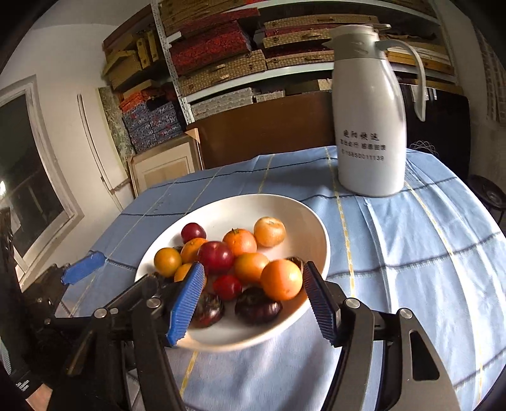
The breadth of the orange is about 0.04 metres.
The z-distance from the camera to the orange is 0.15 metres.
